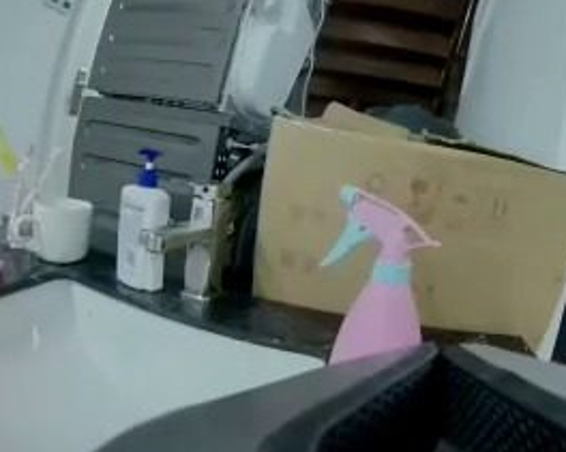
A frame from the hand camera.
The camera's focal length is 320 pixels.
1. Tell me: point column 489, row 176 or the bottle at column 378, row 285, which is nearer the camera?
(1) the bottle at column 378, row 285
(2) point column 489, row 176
1
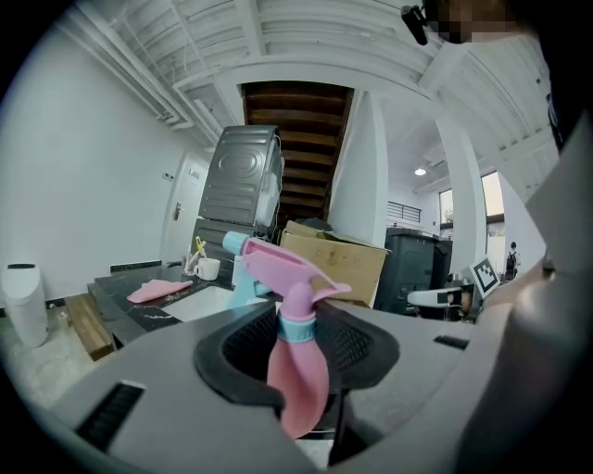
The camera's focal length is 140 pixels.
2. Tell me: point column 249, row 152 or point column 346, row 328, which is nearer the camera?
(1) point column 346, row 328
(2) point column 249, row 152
1
